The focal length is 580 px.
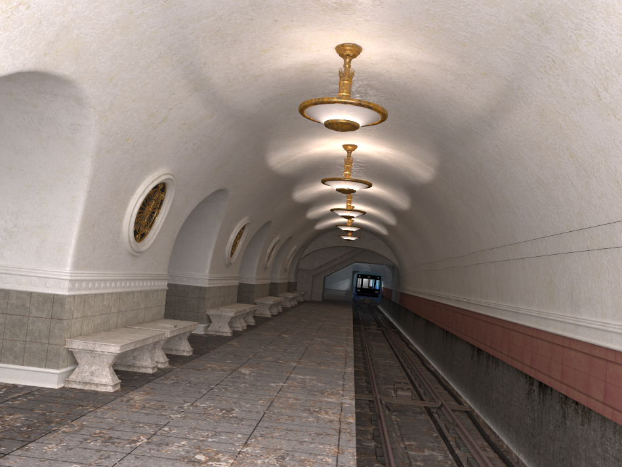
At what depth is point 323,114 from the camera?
6.38 meters

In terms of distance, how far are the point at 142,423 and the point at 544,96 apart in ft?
15.6

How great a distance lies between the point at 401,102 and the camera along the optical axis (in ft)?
26.7

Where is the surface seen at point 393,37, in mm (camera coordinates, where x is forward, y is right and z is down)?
(6154, 866, -2058)

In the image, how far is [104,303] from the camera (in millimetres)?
7078

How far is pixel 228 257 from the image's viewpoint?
1341cm

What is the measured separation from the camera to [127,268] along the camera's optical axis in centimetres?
772

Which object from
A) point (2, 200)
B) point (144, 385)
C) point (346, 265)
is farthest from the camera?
point (346, 265)

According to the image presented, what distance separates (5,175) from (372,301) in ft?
142

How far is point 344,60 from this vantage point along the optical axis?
6.59 metres

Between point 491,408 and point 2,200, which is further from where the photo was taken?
point 491,408

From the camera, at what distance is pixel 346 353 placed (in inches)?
437

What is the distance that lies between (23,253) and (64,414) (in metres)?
1.97

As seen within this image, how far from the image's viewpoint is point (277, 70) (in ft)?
23.3

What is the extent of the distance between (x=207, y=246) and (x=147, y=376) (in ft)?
17.2

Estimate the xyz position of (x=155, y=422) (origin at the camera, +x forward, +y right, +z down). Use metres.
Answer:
(5.13, -1.38, 1.67)

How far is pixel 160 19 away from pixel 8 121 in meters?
1.93

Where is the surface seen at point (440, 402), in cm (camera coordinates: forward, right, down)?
(1152, 257, 335)

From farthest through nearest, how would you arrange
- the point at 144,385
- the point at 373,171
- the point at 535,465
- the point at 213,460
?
1. the point at 373,171
2. the point at 535,465
3. the point at 144,385
4. the point at 213,460

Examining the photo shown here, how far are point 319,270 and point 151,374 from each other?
82.1ft

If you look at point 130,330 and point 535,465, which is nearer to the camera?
point 130,330

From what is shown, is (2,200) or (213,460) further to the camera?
(2,200)

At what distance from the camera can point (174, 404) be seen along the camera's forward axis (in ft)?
19.1
